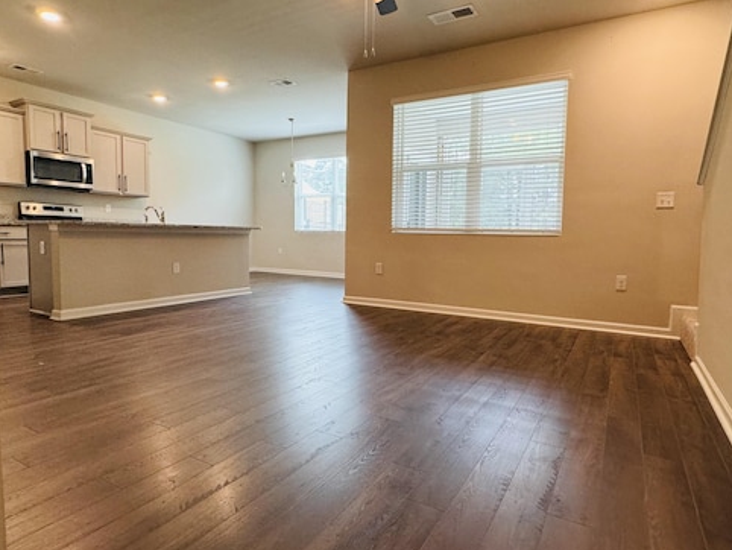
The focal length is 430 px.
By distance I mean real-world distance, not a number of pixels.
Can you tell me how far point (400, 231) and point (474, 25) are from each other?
2.08 m

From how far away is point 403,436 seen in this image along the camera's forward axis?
1.80m

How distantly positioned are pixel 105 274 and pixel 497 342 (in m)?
3.72

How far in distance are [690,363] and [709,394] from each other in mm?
701

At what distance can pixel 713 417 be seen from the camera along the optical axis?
77.8 inches

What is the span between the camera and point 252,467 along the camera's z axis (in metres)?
1.56

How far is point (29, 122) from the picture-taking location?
5328 millimetres

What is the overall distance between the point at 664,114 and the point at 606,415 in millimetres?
2743

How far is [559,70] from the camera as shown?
380 cm

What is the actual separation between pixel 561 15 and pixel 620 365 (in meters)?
2.87

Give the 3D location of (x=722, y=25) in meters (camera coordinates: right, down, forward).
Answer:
(2.73, -1.91, 3.22)

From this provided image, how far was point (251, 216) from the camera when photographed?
888cm

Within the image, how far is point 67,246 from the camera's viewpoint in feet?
12.9

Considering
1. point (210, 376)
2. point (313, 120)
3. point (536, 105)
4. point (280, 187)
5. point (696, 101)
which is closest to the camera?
point (210, 376)

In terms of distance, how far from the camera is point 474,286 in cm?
435

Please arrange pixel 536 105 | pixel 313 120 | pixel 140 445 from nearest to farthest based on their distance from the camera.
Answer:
pixel 140 445 < pixel 536 105 < pixel 313 120

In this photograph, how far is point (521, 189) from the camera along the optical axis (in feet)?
13.4

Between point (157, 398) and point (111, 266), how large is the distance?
2678 mm

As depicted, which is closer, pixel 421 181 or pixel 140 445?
pixel 140 445

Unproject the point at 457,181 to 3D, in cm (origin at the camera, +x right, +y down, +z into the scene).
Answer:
(95, -97, 441)

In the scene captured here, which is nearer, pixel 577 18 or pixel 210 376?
pixel 210 376

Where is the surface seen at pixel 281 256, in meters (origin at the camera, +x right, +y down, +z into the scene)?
(-1.67, -0.39, 8.63)

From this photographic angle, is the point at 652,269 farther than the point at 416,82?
No
